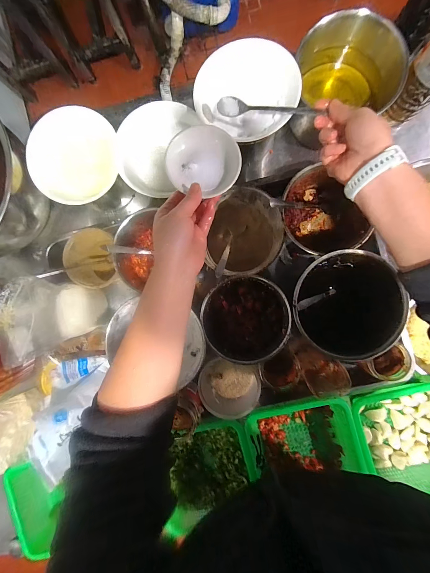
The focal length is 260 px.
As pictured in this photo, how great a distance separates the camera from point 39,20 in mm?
1105

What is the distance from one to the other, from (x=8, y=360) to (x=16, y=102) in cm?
161.9

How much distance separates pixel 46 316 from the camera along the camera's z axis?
0.415 meters

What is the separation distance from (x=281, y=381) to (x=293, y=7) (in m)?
1.771

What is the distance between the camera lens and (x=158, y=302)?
0.923 feet

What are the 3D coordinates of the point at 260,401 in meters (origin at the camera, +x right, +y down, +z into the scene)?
(0.090, 0.228, 0.515)

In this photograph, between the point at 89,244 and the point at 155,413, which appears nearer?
the point at 155,413

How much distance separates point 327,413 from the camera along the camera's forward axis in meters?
0.476

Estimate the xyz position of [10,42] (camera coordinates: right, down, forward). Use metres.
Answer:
(-1.123, -1.344, 1.439)

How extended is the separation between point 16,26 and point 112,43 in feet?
1.289

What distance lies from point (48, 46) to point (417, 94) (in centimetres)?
157.0

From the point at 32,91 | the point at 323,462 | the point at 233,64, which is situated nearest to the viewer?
the point at 233,64

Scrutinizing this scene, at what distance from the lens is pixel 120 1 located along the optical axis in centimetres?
119.1

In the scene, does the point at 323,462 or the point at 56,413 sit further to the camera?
the point at 323,462

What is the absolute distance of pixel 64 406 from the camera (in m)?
0.400

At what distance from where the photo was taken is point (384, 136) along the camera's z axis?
0.888 feet

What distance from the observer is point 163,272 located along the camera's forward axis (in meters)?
0.283

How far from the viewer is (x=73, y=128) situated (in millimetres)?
410

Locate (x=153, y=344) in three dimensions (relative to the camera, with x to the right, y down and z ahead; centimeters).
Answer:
(-6.5, 6.1, 27.5)

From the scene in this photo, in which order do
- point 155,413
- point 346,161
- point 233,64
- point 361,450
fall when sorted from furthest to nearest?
point 361,450, point 233,64, point 346,161, point 155,413

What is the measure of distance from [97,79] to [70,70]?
0.414 ft

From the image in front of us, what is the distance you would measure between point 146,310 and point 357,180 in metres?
0.267

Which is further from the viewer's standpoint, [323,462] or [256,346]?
[323,462]
